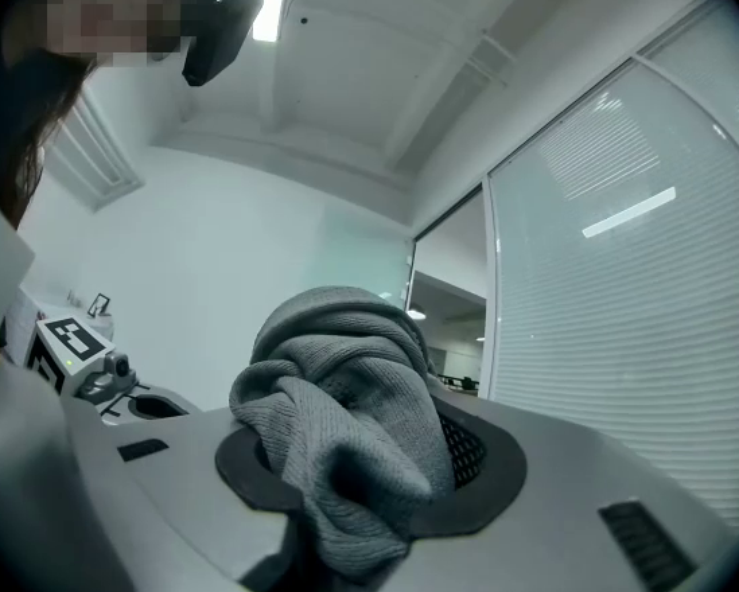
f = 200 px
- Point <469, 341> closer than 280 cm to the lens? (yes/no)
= No
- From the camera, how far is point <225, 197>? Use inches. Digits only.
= 56.5
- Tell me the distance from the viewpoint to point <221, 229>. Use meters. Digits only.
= 1.393
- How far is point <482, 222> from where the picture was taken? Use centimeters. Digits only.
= 241.9
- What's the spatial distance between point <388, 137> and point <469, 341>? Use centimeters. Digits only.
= 535.9
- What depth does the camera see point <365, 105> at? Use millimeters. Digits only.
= 1668
